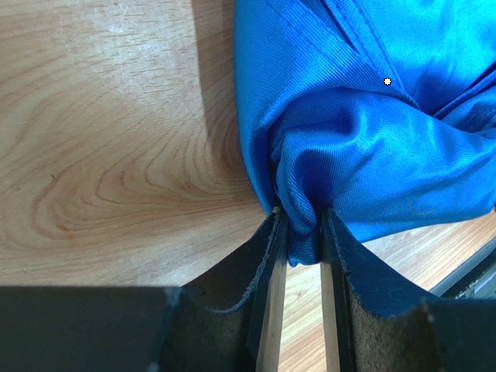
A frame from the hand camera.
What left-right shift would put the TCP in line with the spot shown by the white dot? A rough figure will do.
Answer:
3 centimetres to the right
